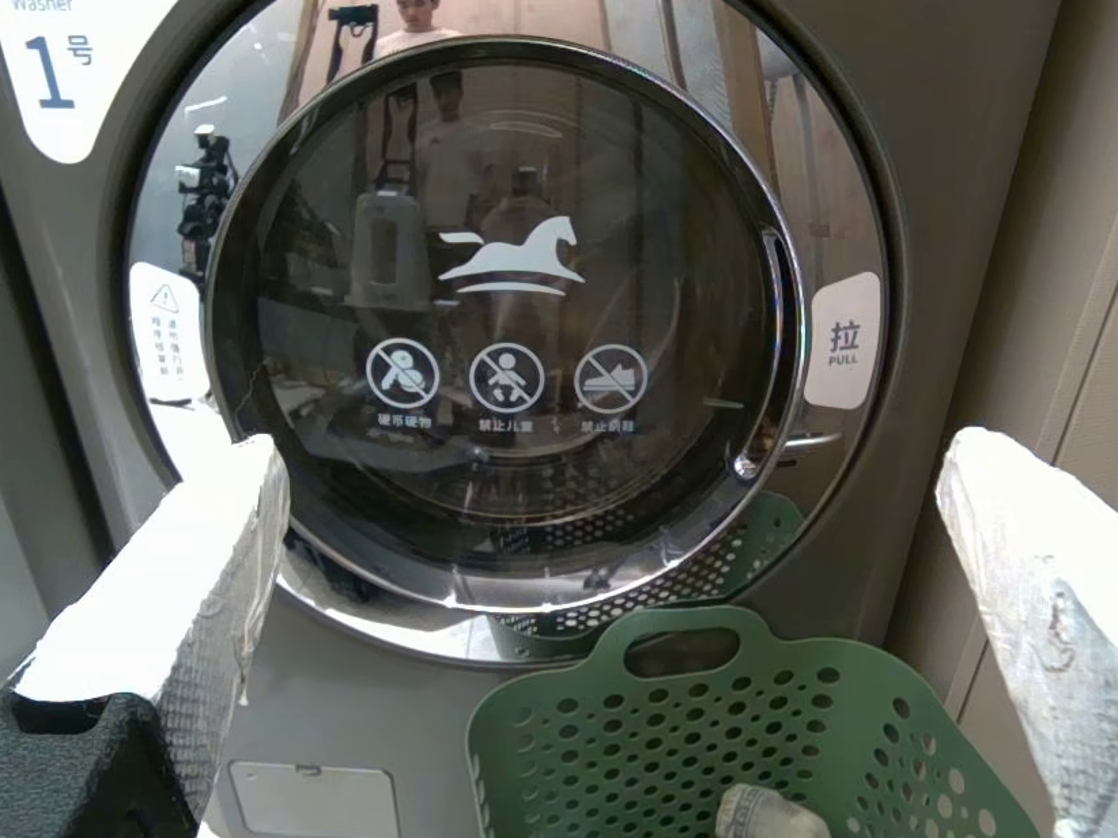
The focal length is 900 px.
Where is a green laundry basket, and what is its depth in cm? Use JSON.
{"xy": [610, 750], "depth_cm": 79.8}
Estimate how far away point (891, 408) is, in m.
0.667
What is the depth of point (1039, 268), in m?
0.618
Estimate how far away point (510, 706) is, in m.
0.736
